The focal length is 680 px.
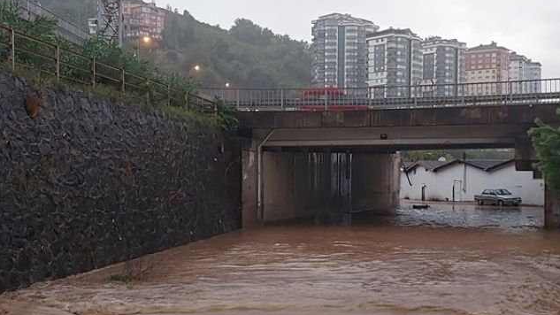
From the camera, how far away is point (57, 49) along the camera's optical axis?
16.7m

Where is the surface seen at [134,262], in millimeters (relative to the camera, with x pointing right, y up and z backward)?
(-3866, -2787, -17972)

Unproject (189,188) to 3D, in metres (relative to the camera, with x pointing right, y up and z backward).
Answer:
(-3.20, -1.09, -24.07)

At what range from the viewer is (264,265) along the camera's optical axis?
18606 mm

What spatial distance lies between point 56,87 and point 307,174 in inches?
981

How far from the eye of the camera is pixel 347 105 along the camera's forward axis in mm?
33136

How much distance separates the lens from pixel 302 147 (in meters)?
33.6

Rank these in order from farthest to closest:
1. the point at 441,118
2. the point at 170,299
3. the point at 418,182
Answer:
the point at 418,182 → the point at 441,118 → the point at 170,299

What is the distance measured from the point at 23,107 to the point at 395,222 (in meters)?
25.6

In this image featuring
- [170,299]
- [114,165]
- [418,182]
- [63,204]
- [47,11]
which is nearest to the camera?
[170,299]

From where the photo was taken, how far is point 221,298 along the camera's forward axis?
43.5 ft

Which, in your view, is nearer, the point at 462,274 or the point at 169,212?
the point at 462,274

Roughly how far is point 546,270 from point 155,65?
57.0ft

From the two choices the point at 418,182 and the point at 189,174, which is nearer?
the point at 189,174

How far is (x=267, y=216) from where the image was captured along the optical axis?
33.1 meters

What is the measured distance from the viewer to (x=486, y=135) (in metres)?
31.2

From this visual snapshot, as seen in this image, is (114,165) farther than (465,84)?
No

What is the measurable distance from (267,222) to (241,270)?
49.8 feet

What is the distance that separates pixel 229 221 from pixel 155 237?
26.0 feet

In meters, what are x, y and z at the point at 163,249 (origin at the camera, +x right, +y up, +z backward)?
(-3.64, -2.89, -21.15)

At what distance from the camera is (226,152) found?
28.7 meters

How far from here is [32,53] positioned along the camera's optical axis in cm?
1547

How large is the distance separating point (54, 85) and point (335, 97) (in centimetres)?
1947
